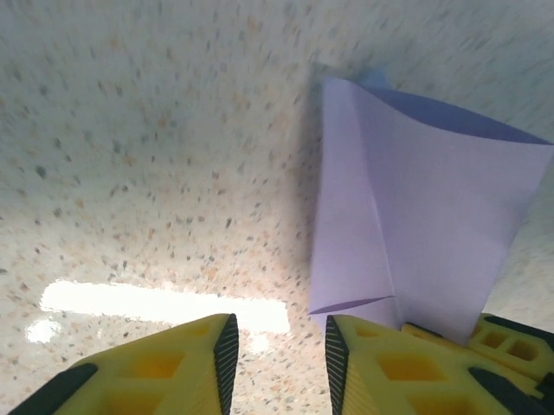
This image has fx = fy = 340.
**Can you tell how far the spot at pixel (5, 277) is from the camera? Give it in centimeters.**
Approx. 12.5 cm

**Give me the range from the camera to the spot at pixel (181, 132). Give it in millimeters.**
Approx. 136 mm

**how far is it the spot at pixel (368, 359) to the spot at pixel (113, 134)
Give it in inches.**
Approx. 4.6 in

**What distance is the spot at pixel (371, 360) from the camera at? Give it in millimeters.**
Approx. 65 mm

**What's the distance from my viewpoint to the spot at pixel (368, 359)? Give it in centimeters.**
Approx. 6.5 cm

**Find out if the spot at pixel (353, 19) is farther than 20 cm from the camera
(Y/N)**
N

